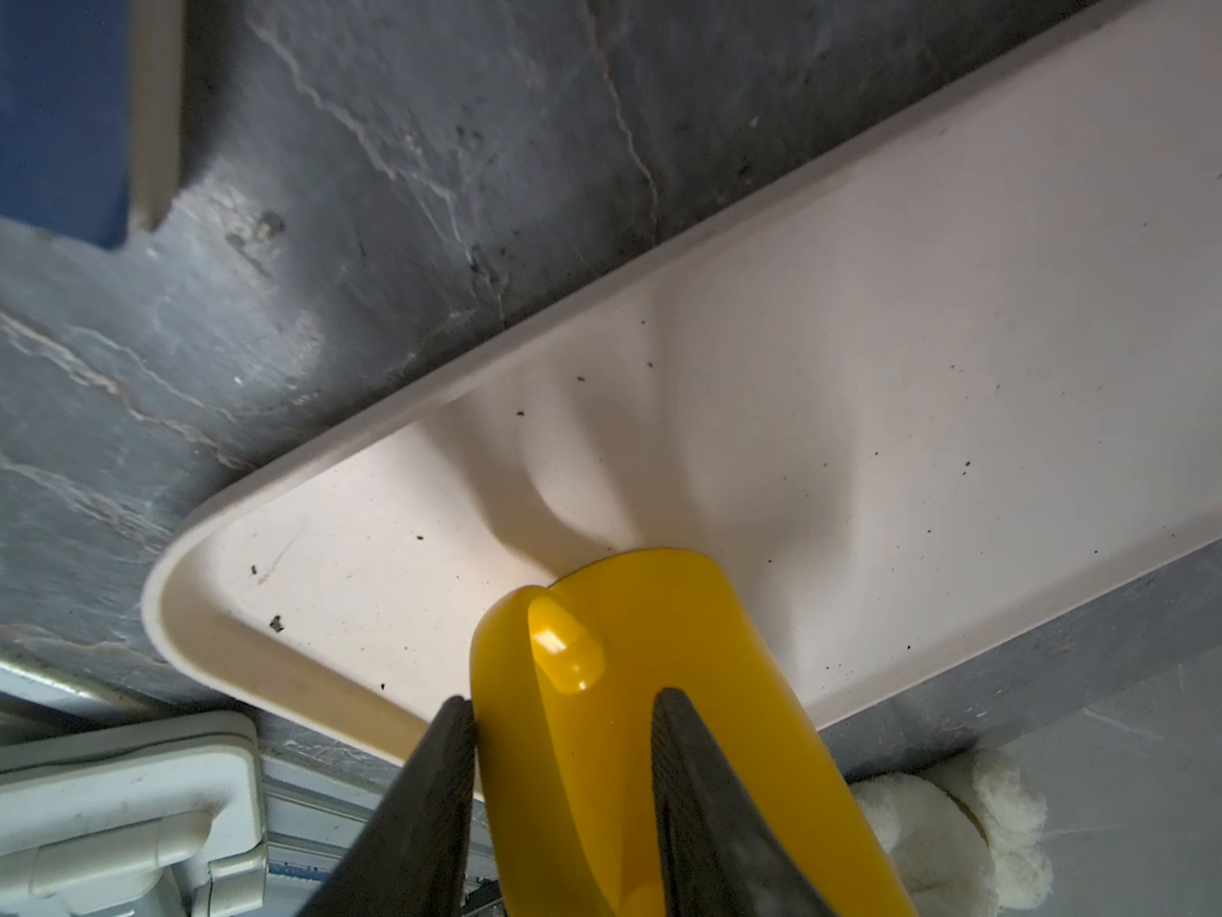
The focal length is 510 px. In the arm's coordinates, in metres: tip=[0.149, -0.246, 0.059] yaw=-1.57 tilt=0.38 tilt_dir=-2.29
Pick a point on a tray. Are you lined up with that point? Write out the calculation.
Tray: at (939, 390)
Spot straight below the gripper: (512, 537)
Gap right in the picture: about 0.118 m
Gap up in the picture: about 0.018 m
Picture right, in the arm's axes = (cos(yaw), sin(yaw)) = (cos(-1.57), sin(-1.57)) = (0.001, -1.000)
Picture up, in the arm's axes = (-sin(yaw), cos(yaw)) = (1.000, 0.001)
Move = gap right * picture right + gap up * picture up = 0.118 * (0.001, -1.000) + 0.018 * (1.000, 0.001) = (0.018, -0.118) m
Target = tip + move = (0.149, -0.246) + (0.018, -0.118) = (0.167, -0.364) m
Distance to move = sqrt(0.018^2 + (-0.118)^2) = 0.119 m
Lined up (within 0.02 m)? 0.119 >= 0.02, so no
